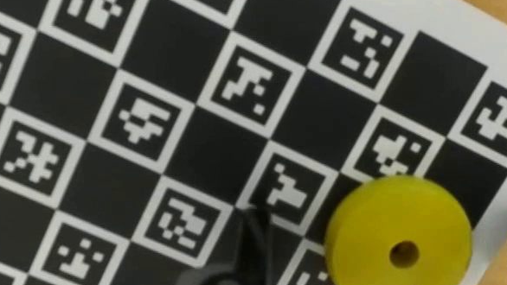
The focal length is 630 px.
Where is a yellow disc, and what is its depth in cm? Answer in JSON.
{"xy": [399, 246], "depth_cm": 16.7}
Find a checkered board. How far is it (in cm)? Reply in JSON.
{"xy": [67, 52], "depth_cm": 15.0}
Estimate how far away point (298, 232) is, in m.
0.168
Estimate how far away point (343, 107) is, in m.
0.158
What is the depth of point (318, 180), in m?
0.163
